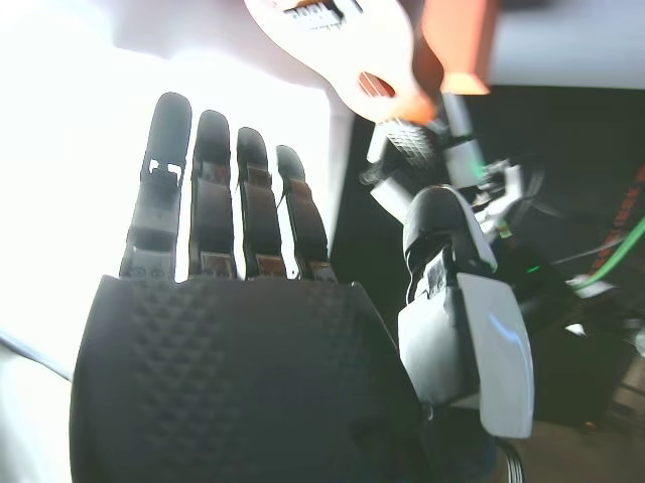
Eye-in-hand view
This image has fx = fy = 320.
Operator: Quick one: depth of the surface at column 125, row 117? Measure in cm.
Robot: 44.4 cm
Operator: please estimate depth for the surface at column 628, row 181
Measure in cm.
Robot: 80.4 cm
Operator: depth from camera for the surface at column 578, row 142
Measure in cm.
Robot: 81.2 cm
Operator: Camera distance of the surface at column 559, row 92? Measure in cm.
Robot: 77.0 cm
